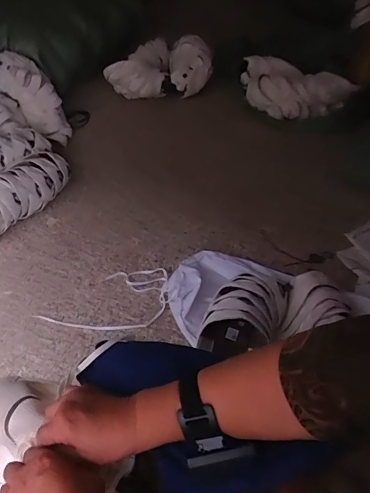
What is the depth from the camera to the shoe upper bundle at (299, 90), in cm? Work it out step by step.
Edges: (243, 58), (357, 90)
True size across the line of sight ≈ 38.3 cm
Size in the image = √((357 - 243)² + (90 - 58)²) = 118 px
Focal length ≈ 410 px
Distance = focal length · true size / size in the image = 410 · 38.3 / 118 = 133.1 cm
